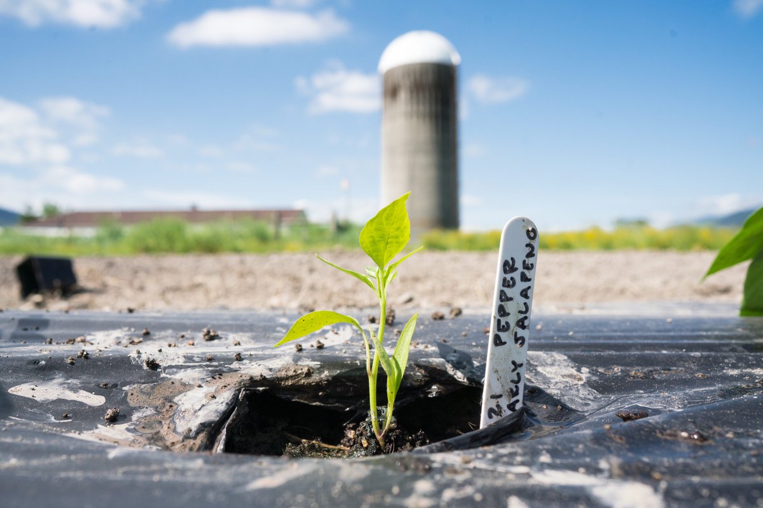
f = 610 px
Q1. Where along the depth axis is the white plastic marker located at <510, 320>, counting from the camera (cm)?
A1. 32.4 centimeters

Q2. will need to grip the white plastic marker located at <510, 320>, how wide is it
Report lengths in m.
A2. 0.019 meters

